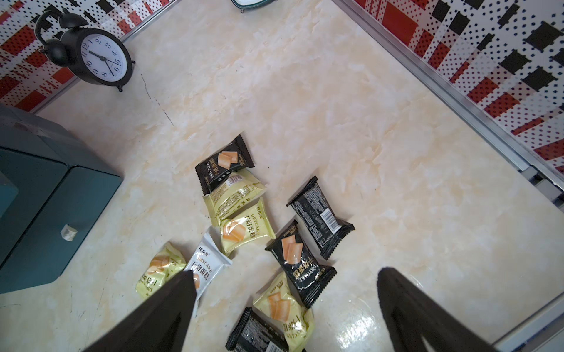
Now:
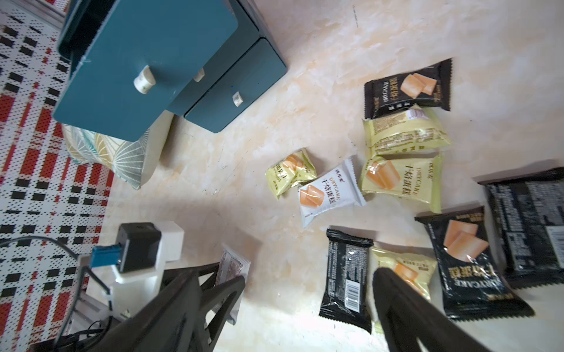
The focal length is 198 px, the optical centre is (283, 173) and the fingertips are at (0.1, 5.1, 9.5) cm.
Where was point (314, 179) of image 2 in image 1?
[185, 267]
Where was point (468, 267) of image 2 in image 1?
[300, 265]
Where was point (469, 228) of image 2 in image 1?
[291, 239]
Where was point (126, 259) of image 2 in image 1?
out of view
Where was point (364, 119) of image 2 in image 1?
[204, 196]
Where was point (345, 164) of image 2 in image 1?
[204, 238]
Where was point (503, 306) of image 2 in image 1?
[324, 278]
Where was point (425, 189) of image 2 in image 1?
[262, 226]
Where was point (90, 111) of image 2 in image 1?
out of view
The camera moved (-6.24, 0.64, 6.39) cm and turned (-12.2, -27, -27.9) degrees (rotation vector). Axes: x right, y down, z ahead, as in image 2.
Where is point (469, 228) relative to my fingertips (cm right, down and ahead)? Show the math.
In image 1: (291, 239)
Lens distortion: small
Without the rotation = (291, 239) rotated by (12.2, 27, 27.9) degrees = (362, 219)
Parallax in x = 362 − 469 = -107 px
Pixels from centre = 362 − 283 = 79 px
Depth = (focal length × move right − pixels from centre × move ahead) ÷ parallax = (198 × (-6.24) − 79 × 6.39) ÷ (-107) = (-1235.52 − 504.81) ÷ (-107) = -1740.33 ÷ (-107) = 16.3 cm
Right of the camera ≈ 15.4 cm
Down from the camera ≈ 4.3 cm
Offset = (right, down, depth) − fingertips = (15.4, 4.3, 16.3) − (0.1, 5.1, 9.5) = (15.3, -0.8, 6.8) cm
Between the fingers? no
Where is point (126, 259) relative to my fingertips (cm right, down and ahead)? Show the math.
In image 1: out of view, so can't triangulate
Estimated depth ≈ 15.7 cm
Right of the camera ≈ -12.5 cm
Down from the camera ≈ 6.4 cm
Offset = (right, down, depth) − fingertips = (-12.5, 6.4, 15.7) − (0.1, 5.1, 9.5) = (-12.6, 1.3, 6.2) cm
Between the fingers? no
